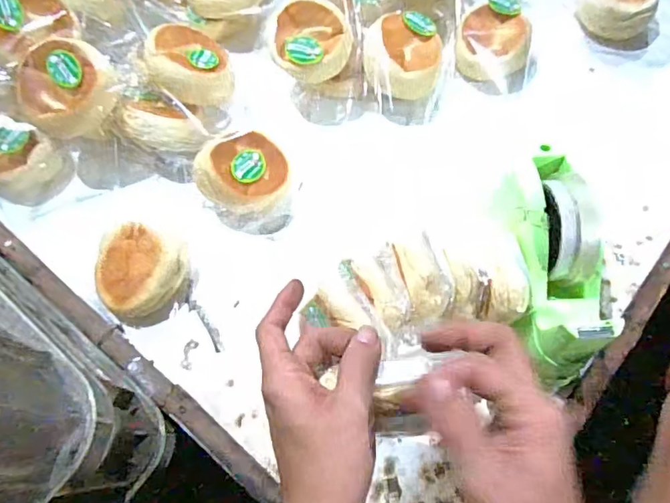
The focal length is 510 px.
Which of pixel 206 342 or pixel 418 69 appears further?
pixel 418 69

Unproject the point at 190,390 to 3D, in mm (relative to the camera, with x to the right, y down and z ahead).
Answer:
(-132, 127, 465)

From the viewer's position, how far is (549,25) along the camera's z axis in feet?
2.035

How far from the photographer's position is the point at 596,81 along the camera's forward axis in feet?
1.990

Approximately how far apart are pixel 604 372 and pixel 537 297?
0.111 metres

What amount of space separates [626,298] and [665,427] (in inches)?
5.57

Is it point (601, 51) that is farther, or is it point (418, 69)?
point (601, 51)

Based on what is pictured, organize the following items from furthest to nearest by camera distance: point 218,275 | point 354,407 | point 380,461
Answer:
point 218,275
point 380,461
point 354,407

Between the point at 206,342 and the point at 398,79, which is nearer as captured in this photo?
the point at 206,342

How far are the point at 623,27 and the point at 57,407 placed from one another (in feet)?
2.313

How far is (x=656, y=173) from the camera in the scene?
0.553 metres

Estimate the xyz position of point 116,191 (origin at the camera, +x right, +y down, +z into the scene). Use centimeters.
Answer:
(-23.9, -6.5, 55.5)

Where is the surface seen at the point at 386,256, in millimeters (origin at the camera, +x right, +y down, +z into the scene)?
(43, 4, 430)

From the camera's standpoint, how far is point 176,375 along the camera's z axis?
0.470 meters

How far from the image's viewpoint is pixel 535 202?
42.9cm

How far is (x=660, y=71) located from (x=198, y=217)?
567mm

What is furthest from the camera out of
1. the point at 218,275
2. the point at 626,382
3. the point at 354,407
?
the point at 626,382

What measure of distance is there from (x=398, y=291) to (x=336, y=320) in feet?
0.187

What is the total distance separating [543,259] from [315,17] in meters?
0.342

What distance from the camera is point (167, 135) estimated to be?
49.6cm

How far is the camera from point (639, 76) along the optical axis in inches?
23.92

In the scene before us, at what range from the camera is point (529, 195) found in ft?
1.423

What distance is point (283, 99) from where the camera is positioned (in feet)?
1.942
